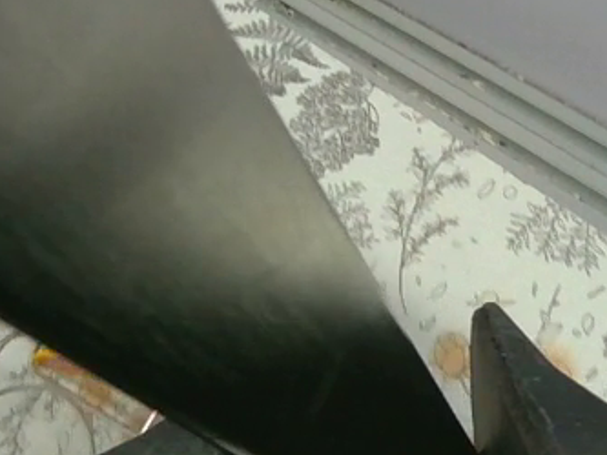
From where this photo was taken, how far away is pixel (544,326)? 33 cm
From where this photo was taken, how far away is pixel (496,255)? 36 cm
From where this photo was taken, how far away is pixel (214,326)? 7 cm
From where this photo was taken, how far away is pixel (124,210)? 6 cm
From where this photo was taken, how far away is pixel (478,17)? 42 cm
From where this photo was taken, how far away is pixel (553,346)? 33 cm
